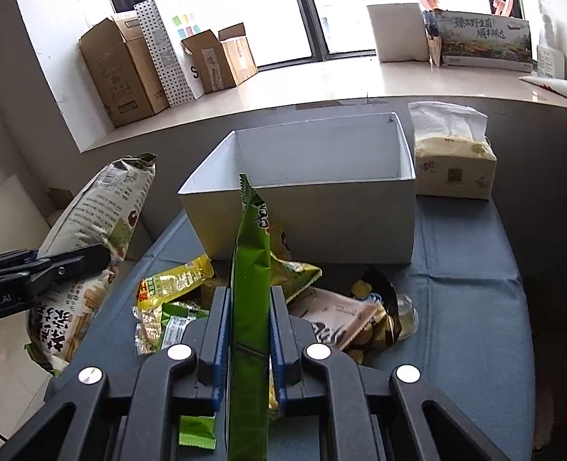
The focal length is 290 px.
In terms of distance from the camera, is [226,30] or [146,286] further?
[226,30]

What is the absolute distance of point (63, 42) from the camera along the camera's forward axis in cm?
63.9

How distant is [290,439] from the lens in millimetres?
214

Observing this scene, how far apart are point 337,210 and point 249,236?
0.216 metres

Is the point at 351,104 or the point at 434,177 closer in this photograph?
the point at 434,177

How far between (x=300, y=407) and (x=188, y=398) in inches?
1.11

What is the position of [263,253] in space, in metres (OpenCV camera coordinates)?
(-0.008, 0.009, 0.110)

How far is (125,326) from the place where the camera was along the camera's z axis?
0.355 m

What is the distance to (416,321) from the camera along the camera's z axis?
0.279 m

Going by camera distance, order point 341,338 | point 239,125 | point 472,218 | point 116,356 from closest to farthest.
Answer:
point 341,338, point 116,356, point 472,218, point 239,125

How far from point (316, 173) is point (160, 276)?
0.316 meters

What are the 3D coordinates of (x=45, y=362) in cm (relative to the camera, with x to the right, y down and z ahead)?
(-14.4, 8.5, 12.3)

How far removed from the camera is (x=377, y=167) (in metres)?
0.480

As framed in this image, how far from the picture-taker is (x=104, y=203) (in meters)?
0.178

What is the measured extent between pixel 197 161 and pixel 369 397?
0.701 meters

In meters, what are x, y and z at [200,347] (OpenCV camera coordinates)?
(-0.024, 0.035, 0.079)

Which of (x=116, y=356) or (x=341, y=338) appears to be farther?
(x=116, y=356)

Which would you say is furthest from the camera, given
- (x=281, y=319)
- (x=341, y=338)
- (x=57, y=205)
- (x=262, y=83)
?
(x=57, y=205)

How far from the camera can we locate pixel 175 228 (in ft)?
1.695

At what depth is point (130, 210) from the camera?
0.637ft

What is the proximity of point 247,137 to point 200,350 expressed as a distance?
18.71 inches

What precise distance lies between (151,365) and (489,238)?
0.416m

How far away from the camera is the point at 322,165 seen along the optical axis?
503 mm
